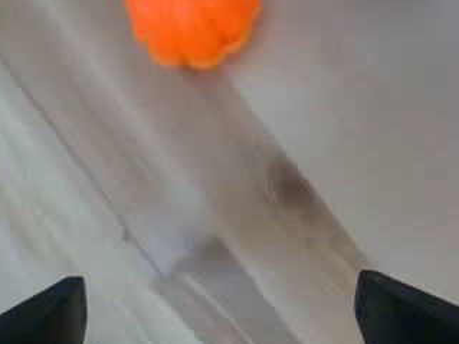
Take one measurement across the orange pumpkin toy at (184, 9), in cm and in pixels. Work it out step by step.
Actual size ≈ 4.9 cm
Endpoints: (127, 9), (259, 9)
Size in pixels = 259 - 127 = 132 px
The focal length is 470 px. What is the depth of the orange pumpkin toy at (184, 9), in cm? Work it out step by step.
Distance from the camera = focal length · actual size / size in pixels = 470 · 4.9 / 132 = 17.4 cm
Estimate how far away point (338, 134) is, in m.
0.186
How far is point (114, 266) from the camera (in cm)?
21.6
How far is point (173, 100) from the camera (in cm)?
20.2
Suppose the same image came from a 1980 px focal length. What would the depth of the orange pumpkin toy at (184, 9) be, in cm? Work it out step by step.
Distance from the camera = focal length · actual size / size in pixels = 1980 · 4.9 / 132 = 73.5 cm
